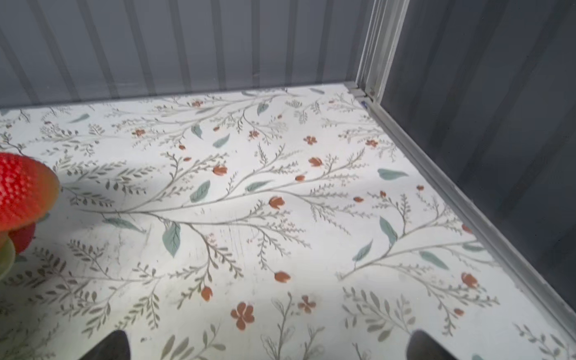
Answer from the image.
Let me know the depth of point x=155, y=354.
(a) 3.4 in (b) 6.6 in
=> (b) 6.6 in
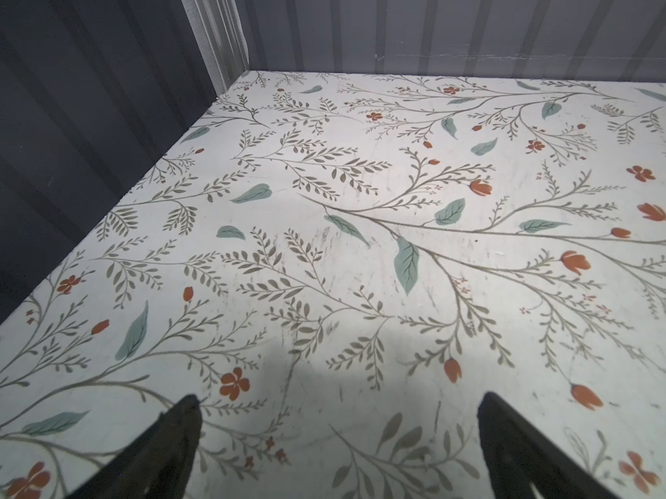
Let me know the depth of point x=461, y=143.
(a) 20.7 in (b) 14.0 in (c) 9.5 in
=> (c) 9.5 in
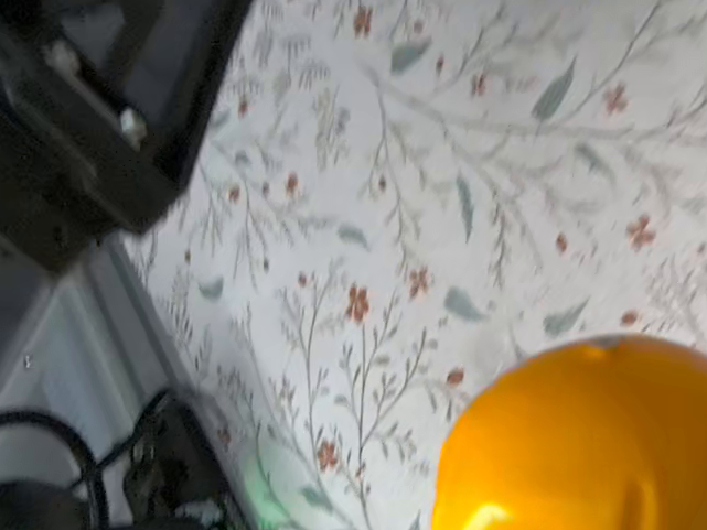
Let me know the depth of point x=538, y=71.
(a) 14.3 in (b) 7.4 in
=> (a) 14.3 in
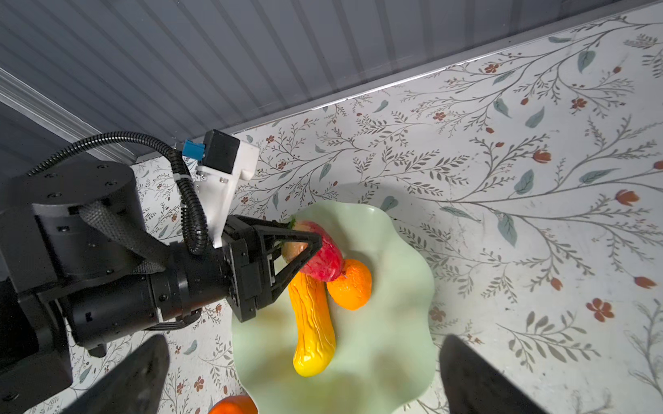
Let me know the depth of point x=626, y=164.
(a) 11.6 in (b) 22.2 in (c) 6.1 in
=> (a) 11.6 in
